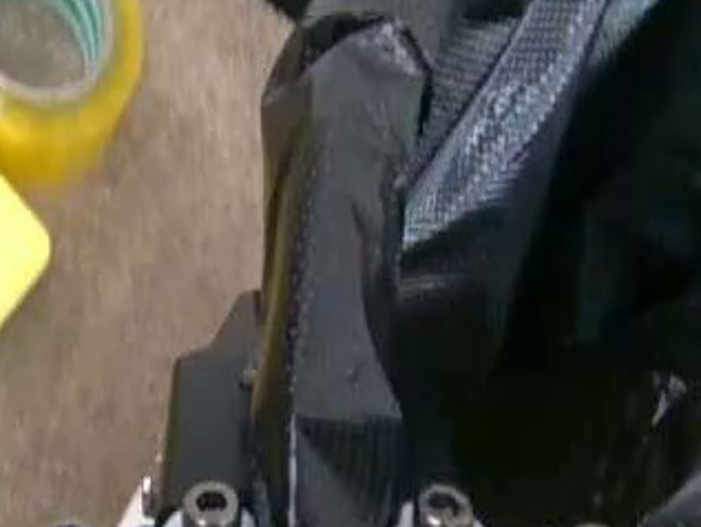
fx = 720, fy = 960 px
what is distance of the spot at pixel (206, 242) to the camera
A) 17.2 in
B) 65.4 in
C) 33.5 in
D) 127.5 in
A) 17.2 in
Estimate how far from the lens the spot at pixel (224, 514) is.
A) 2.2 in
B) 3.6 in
B) 3.6 in
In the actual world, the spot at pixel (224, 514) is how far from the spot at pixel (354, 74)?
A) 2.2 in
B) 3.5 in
A) 2.2 in
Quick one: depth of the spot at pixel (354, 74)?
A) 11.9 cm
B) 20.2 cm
A) 11.9 cm
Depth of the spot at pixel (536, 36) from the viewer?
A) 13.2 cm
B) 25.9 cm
A) 13.2 cm
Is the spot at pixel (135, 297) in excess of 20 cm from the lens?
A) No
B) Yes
B) Yes
